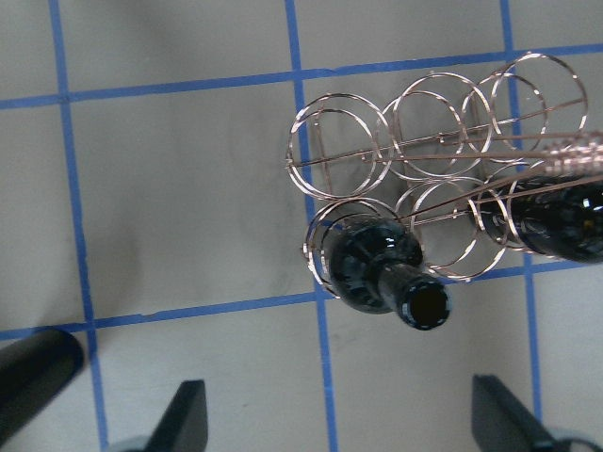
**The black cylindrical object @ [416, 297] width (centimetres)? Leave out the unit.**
2.8

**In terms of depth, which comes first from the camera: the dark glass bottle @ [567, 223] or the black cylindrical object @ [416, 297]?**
black cylindrical object

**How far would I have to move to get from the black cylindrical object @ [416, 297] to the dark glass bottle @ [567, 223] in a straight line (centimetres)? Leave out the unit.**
17.8

